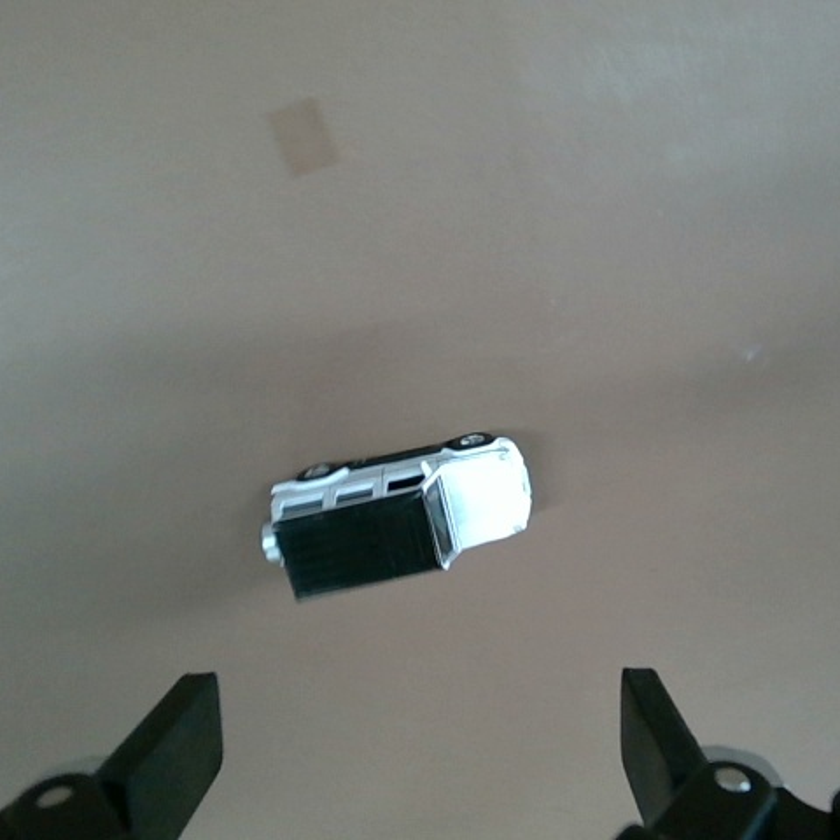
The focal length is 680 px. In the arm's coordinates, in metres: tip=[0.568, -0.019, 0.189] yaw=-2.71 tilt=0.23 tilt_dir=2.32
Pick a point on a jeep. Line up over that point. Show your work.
Jeep: at (398, 520)
Where the gripper would land: (418, 433)
Error right in the image ≈ -0.011 m
Error up in the image ≈ -0.026 m
Image right, in the arm's axes = (cos(yaw), sin(yaw)) = (cos(-2.71), sin(-2.71)) = (-0.908, -0.418)
Image up, in the arm's axes = (-sin(yaw), cos(yaw)) = (0.418, -0.908)
Move = error right × image right + error up × image up = -0.011 × (-0.908, -0.418) + (-0.026) × (0.418, -0.908) = (-0.001, 0.028) m
New position = tip + move = (0.568, -0.019) + (-0.001, 0.028) = (0.567, 0.009) m
Length of the move = √((-0.001)² + 0.028²) = 0.028 m
Lined up before the move (within 0.02 m)? 0.028 ≥ 0.02, so no
